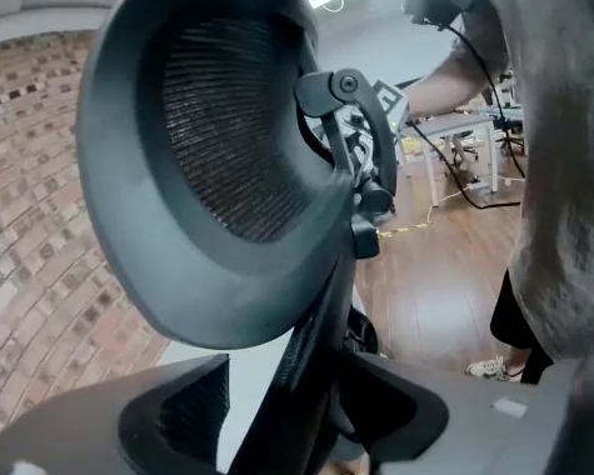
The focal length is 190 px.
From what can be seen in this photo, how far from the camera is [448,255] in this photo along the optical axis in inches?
45.02

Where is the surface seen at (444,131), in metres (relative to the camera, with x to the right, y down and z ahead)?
(1.564, -1.165, 1.637)

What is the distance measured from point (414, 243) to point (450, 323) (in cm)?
74.7

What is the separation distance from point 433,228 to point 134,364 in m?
2.035

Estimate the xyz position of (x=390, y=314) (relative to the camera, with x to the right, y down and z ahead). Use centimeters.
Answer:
(57.1, 45.1, 101.7)

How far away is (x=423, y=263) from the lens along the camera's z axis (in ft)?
3.963

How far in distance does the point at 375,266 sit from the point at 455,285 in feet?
1.915

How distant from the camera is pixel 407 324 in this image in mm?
917

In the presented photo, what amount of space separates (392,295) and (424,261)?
1.223ft

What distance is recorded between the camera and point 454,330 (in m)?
0.749

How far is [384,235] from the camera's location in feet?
5.460

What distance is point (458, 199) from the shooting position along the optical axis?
157.3cm

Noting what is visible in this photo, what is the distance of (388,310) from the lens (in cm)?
104.6

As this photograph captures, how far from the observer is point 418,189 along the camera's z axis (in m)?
2.064

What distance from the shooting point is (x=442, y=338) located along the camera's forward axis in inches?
29.70

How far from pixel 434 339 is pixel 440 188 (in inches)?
70.44

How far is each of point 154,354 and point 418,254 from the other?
5.410 ft

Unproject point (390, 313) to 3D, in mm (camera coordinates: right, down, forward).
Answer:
(575, 447, 1027)

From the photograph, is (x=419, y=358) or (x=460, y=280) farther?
(x=460, y=280)
